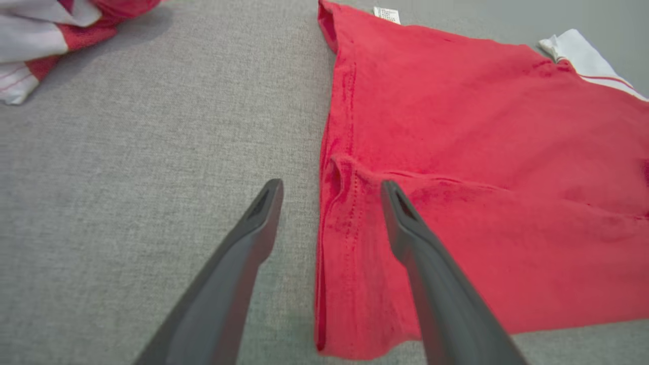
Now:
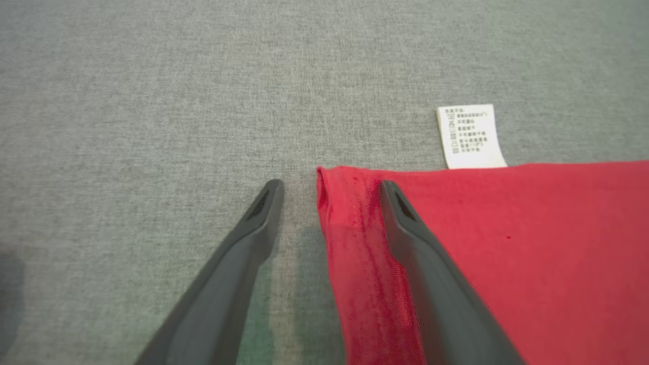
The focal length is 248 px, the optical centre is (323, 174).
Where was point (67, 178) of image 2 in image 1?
out of view
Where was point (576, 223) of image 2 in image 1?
[433, 50]
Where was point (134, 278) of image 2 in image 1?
[231, 24]
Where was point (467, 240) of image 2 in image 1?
[382, 42]
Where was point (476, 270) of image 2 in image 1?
[385, 49]
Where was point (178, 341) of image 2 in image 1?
on the gripper
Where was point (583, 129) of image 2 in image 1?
[442, 30]
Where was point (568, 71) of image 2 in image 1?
[439, 14]
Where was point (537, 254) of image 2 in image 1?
[413, 53]
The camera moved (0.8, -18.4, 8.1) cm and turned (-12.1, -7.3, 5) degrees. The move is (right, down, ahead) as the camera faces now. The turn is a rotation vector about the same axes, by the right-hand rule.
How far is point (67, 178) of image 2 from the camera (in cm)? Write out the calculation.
Match in image 1: out of view, so can't triangulate
Estimated depth ≈ 9.7 cm
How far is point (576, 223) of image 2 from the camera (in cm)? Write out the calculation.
Match in image 1: (433, 50)
Lens distortion: too large to triangulate
Estimated depth ≈ 9.7 cm
